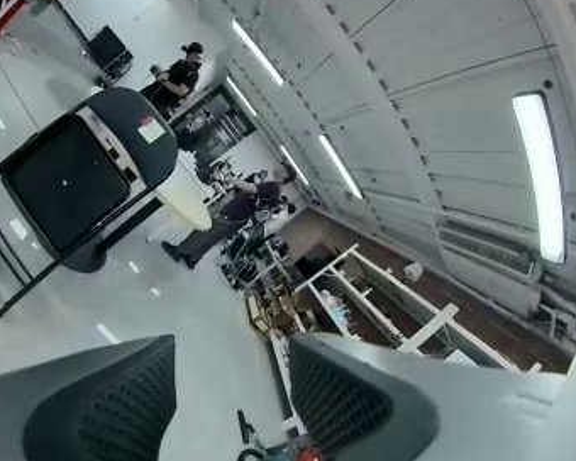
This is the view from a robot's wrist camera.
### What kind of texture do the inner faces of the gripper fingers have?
A dark, grid-like texture

### Is it the case that pixel [327, 88] is closer to the camera than the spot seen at [65, 183]? Return a boolean.
False

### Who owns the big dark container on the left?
I can't tell who owns it from the photo.

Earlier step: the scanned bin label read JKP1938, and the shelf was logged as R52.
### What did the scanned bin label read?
The scanned bin label read JKP1938.

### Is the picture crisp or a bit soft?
A bit soft and grainy

### I'm wondering how far pixel [110, 321] is from the spot seen at [65, 183]. Round it. Answer in a sentence.
They're about 84 centimetres apart.

